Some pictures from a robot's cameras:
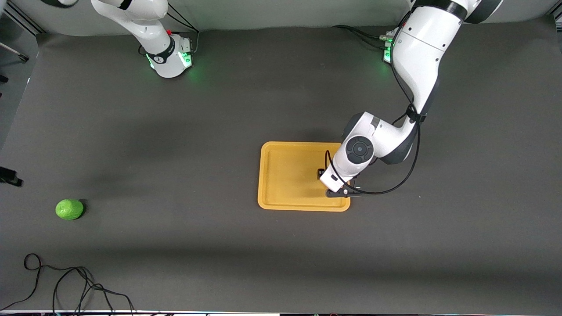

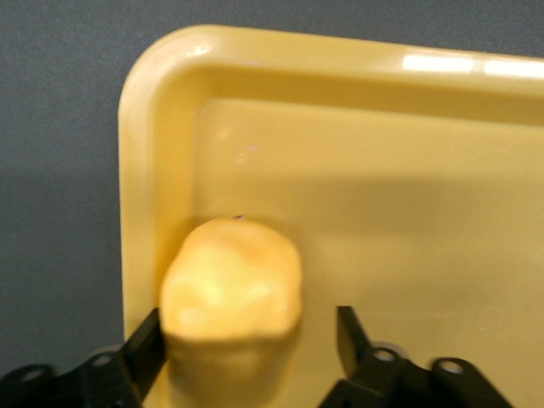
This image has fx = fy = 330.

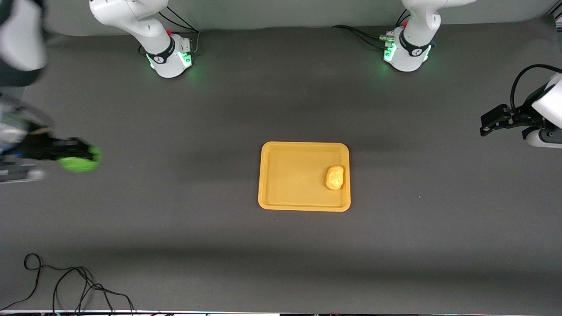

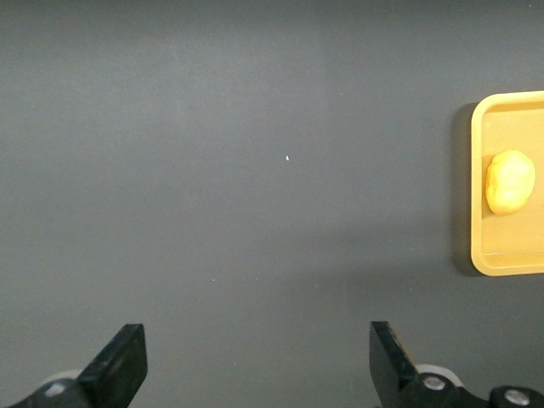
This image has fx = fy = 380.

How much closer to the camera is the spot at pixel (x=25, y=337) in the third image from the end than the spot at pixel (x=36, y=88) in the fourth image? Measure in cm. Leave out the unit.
38.3
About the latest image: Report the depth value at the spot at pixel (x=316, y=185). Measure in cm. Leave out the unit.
56.3
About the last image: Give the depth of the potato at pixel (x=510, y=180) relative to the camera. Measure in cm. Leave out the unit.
50.0
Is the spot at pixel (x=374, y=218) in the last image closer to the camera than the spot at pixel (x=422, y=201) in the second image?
No.
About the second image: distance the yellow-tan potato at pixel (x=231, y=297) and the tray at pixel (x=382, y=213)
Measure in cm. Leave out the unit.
8.9
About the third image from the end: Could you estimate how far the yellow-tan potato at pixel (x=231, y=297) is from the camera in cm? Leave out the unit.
11.4
